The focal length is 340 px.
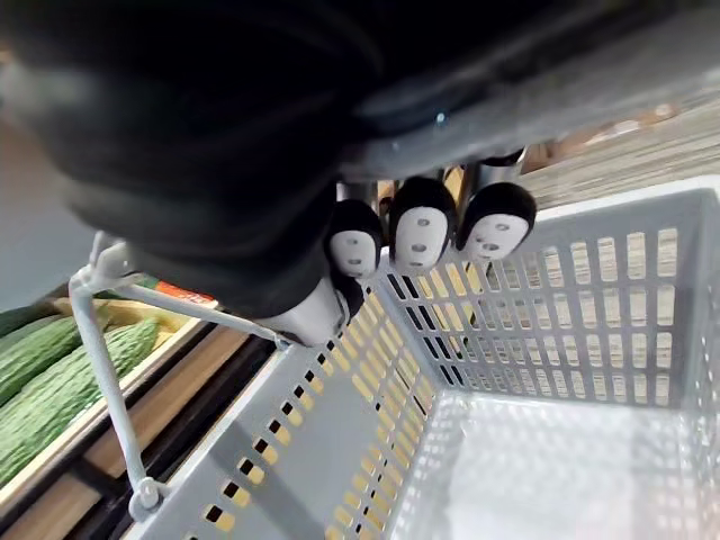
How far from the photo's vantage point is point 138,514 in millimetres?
170

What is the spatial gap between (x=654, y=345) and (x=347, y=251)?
0.805 ft

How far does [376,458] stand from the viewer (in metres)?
0.294

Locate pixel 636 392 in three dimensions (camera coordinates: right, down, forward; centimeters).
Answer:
(21.7, 8.4, 25.9)

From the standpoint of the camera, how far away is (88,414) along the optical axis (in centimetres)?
36.5

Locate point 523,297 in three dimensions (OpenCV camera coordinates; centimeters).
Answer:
(13.3, 1.1, 26.5)

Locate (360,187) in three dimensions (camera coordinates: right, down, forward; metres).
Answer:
(0.002, -0.027, 0.097)

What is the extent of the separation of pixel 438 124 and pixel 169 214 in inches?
1.97

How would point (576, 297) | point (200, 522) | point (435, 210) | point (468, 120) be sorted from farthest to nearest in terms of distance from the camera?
point (576, 297) → point (200, 522) → point (435, 210) → point (468, 120)

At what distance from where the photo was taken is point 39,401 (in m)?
0.396

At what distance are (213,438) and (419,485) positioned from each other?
0.663 ft

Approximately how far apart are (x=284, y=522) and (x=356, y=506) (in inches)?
3.12

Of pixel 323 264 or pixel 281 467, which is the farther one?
pixel 281 467

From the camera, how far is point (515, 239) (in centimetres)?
10.3

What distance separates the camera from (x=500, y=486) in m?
0.284

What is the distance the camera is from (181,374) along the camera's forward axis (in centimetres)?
44.8

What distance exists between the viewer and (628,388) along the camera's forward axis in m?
0.260

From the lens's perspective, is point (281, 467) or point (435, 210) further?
point (281, 467)

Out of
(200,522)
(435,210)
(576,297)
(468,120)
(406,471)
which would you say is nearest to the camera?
(468,120)

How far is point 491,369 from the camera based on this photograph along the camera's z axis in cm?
32.1

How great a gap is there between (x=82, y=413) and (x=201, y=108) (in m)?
0.466

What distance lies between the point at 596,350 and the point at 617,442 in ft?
0.250

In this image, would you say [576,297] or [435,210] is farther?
[576,297]
